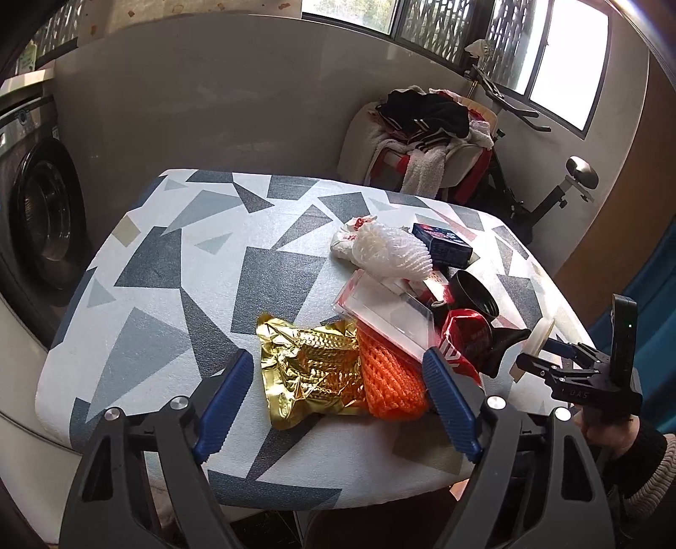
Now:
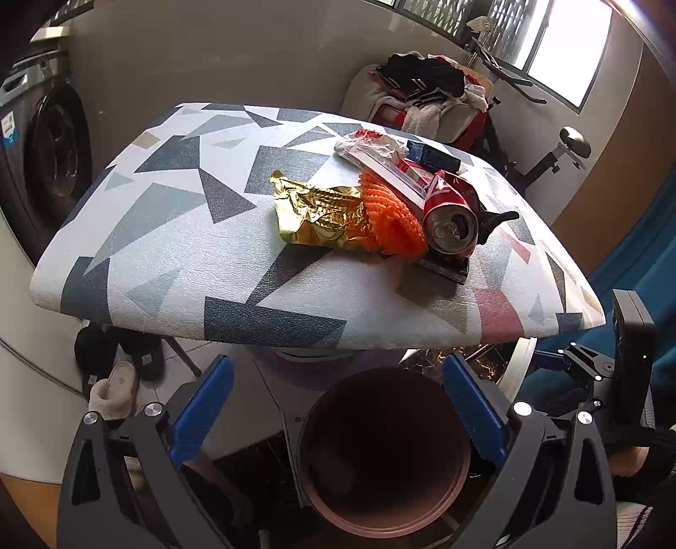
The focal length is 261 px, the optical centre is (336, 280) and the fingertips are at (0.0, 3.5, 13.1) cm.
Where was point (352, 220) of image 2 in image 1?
[348, 380]
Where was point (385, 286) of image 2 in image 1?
[381, 447]
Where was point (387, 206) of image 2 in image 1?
[384, 395]
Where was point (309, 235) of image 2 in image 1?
[301, 410]
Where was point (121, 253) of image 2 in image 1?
[116, 406]
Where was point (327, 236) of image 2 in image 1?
[321, 404]
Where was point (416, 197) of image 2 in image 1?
[418, 350]
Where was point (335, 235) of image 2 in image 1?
[330, 403]
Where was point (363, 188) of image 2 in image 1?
[360, 345]
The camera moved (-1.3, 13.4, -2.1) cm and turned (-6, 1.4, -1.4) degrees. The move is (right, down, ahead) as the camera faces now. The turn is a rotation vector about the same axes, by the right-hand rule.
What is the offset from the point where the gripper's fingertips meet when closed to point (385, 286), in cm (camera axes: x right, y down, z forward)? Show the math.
Same point in image 1: (381, 447)
Lens distortion: too large to triangulate
Depth ≈ 25.0 cm
Right of the camera = (x − centre x) × depth / focal length = (385 − 336) × 25.0 / 261 = 4.7 cm
Down from the camera = (y − centre y) × depth / focal length = (286 − 280) × 25.0 / 261 = 0.6 cm
From the fingertips = (right, down, depth) − fingertips = (4.7, 0.6, 25.0) − (0.0, 3.5, 13.1) = (4.7, -2.9, 11.9) cm
Between the fingers? no
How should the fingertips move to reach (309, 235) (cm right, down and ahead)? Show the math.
Same point in image 1: (301, 410)
Lens distortion: too large to triangulate
Depth ≈ 23.6 cm
Right of the camera = (x − centre x) × depth / focal length = (309 − 336) × 23.6 / 261 = -2.4 cm
Down from the camera = (y − centre y) × depth / focal length = (235 − 280) × 23.6 / 261 = -4.1 cm
From the fingertips = (right, down, depth) − fingertips = (-2.4, -4.1, 23.6) − (0.0, 3.5, 13.1) = (-2.4, -7.6, 10.5) cm
Between the fingers? no
